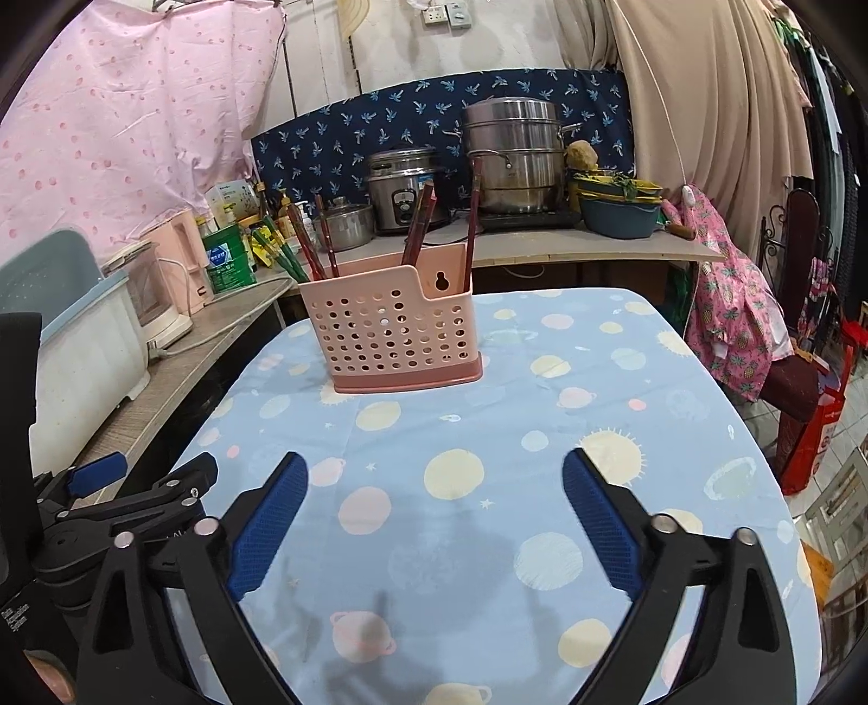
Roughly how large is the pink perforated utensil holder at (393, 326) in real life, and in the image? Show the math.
Physical size: about 15.9 cm
Opposite edges: (381, 255), (401, 390)
Size in pixels = sqrt((401 - 381)^2 + (390 - 255)^2) = 136 px
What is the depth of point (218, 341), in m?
0.470
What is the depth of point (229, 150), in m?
0.857
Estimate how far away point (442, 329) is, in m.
0.351
